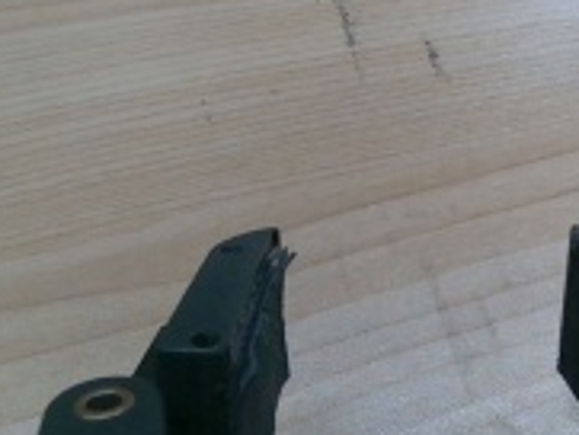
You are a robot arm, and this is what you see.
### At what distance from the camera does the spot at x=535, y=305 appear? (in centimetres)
15.1

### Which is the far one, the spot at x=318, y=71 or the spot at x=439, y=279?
spot at x=318, y=71

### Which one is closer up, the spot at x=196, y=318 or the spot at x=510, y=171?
spot at x=196, y=318

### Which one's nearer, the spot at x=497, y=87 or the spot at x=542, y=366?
spot at x=542, y=366

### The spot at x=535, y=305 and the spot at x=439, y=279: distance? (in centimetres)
2.2

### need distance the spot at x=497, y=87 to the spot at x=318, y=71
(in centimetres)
4.9

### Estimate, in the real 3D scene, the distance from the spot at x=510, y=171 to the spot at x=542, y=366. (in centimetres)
5.1

